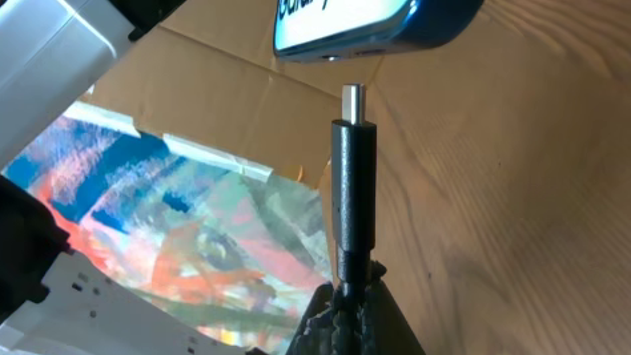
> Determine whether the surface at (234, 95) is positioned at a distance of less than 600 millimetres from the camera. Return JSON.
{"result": false}
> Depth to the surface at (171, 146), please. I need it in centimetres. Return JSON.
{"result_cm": 90.4}
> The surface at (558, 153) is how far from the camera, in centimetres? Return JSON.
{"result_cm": 34.0}
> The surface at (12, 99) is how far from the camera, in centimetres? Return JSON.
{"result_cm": 22.9}
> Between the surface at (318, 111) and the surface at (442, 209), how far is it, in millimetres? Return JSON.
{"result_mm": 457}
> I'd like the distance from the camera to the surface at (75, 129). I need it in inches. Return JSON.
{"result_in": 34.4}
